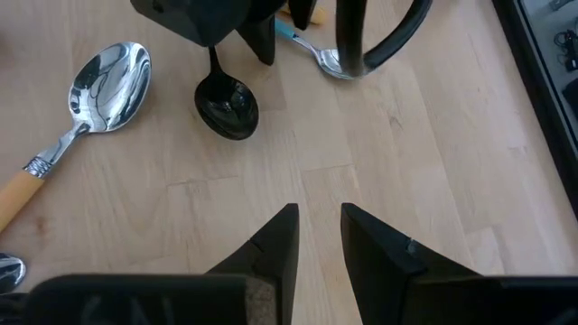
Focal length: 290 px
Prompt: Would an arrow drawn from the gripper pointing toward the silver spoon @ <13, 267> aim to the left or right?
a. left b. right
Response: a. left

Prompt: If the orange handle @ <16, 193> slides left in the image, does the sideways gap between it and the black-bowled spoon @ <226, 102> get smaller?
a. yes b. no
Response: b. no

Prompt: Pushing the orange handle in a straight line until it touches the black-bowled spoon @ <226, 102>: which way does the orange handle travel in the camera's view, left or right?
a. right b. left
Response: a. right

